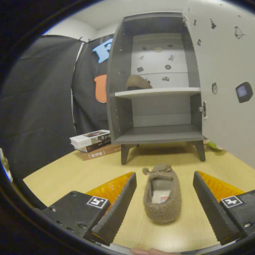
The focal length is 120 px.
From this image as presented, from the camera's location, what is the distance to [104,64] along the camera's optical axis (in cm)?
95.9

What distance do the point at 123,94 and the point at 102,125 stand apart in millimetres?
614

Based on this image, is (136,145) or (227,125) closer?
(227,125)

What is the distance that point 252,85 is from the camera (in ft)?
0.291

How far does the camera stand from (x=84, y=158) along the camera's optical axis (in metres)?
0.606

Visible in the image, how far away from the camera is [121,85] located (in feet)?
1.780

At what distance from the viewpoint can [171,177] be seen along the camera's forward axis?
0.819ft

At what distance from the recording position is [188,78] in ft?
1.821

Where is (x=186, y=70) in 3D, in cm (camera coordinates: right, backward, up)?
(31.9, -54.6, 40.5)

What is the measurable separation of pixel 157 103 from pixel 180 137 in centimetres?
31.8

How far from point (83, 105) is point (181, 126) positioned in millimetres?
899

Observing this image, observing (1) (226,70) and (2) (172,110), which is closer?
(1) (226,70)

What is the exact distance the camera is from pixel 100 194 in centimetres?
9.7

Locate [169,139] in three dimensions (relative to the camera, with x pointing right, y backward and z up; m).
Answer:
(0.148, -0.395, -0.052)

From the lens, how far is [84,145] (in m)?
0.602

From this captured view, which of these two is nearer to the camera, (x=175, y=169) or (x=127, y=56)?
(x=175, y=169)

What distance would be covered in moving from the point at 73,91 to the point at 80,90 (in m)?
0.107
